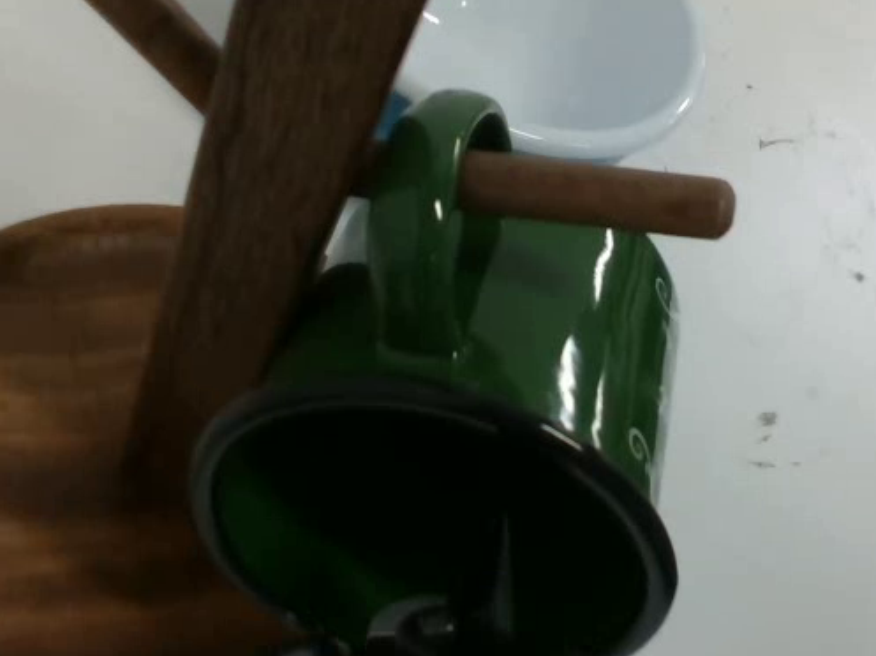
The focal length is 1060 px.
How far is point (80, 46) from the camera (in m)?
0.33
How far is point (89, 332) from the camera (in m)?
0.27
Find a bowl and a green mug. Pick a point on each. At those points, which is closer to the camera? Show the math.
Bowl: pixel (593, 66), depth ≈ 37.6 cm
Green mug: pixel (519, 342), depth ≈ 17.8 cm
Compare the depths: 17.8 < 37.6
Closer to the camera: green mug
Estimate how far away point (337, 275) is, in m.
0.20
